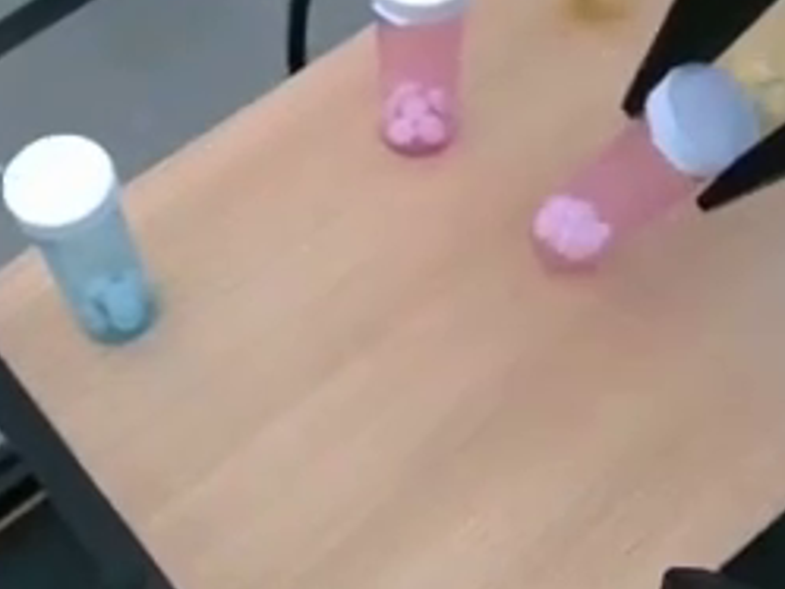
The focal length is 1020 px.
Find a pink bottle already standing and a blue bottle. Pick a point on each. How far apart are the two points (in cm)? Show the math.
Pink bottle already standing: at (417, 39), depth ≈ 26.5 cm
Blue bottle: at (77, 234), depth ≈ 24.3 cm
Gap across the image ≈ 10.0 cm
Depth gap = 26.5 − 24.3 = 2.2 cm
Total distance = √(gap across the image² + depth gap²) = √(10.0² + 2.2²) = 10.2 cm
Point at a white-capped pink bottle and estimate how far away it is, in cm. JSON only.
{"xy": [619, 184], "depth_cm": 24.9}
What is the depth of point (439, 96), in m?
0.29
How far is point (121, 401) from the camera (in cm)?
28.2
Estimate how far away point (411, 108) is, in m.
0.29
